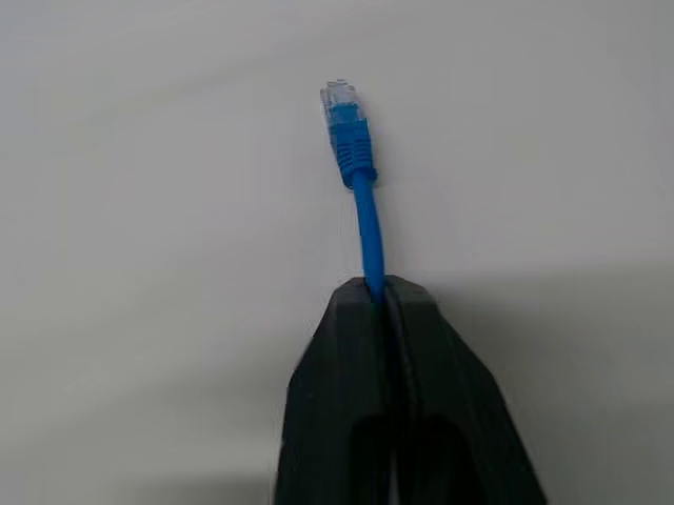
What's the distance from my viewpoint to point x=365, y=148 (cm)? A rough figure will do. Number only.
11
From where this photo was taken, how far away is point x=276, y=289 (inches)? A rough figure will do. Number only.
4
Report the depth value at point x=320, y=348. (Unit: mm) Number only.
69
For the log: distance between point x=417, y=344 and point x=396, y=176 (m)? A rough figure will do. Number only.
0.07
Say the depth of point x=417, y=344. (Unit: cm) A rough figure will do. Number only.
7
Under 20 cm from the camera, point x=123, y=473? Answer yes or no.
Yes
